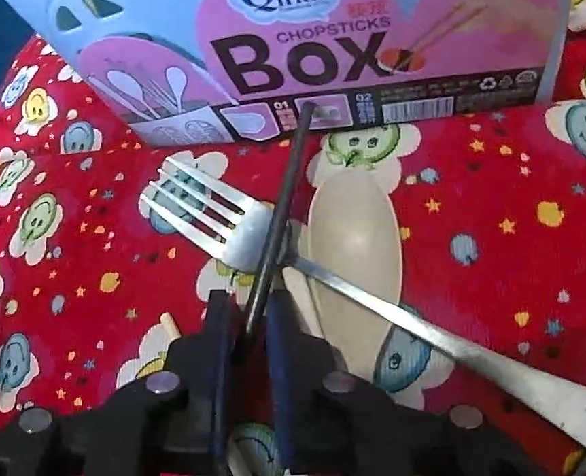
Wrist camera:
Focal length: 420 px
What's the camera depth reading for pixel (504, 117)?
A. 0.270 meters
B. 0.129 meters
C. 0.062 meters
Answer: B. 0.129 meters
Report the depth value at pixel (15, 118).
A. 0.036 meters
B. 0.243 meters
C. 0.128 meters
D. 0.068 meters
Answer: B. 0.243 meters
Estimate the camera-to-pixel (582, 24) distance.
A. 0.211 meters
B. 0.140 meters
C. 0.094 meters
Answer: B. 0.140 meters
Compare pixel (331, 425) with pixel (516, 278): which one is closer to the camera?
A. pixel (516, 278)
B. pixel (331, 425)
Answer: B. pixel (331, 425)
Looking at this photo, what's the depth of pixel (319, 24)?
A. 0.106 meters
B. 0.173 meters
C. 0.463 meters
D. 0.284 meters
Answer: A. 0.106 meters
